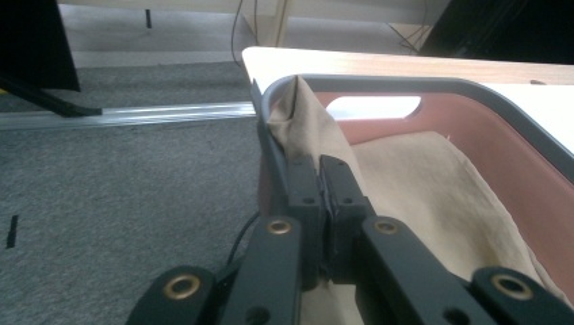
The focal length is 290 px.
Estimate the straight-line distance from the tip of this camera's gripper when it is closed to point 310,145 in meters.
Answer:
0.02

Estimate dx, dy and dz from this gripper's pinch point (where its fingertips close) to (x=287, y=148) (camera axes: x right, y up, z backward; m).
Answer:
(-0.009, 0.013, -0.011)

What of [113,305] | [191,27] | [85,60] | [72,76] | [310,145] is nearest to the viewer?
[310,145]

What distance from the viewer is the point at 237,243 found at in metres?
0.86

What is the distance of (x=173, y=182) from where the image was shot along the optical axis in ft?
3.12

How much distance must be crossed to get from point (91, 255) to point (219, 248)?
0.33 meters

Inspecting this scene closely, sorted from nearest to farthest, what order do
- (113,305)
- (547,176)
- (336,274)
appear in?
(336,274)
(547,176)
(113,305)

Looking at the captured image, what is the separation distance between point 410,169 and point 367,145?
1.47 inches

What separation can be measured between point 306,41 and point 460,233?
1.69 meters

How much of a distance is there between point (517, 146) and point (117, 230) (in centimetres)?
90.6

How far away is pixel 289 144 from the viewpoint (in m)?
0.13

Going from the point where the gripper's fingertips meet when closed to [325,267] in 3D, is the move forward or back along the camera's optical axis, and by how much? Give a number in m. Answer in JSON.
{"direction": "back", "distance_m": 0.029}

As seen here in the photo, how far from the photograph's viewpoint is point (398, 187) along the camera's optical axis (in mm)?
220

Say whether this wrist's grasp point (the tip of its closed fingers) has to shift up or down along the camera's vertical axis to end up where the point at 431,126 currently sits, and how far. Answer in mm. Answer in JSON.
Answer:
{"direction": "up", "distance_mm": 37}

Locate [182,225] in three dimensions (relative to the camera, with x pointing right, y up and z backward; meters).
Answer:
(-0.311, -0.186, -0.867)

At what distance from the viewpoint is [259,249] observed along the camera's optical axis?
63mm

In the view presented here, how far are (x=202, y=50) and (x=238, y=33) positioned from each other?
0.751 feet

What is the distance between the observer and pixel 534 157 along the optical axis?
0.663ft

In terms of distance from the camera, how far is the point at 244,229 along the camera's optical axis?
2.872ft

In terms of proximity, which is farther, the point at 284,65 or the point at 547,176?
the point at 284,65

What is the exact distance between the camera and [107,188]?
0.89 meters

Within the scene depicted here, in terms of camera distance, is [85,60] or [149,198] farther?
[85,60]

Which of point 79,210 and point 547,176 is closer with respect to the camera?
point 547,176

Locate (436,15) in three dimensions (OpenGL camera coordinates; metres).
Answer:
(0.882, 0.869, -1.724)

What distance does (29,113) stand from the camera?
0.96 metres

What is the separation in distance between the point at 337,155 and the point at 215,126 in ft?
3.51

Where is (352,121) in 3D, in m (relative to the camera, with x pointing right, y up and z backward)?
(0.049, 0.031, -0.221)
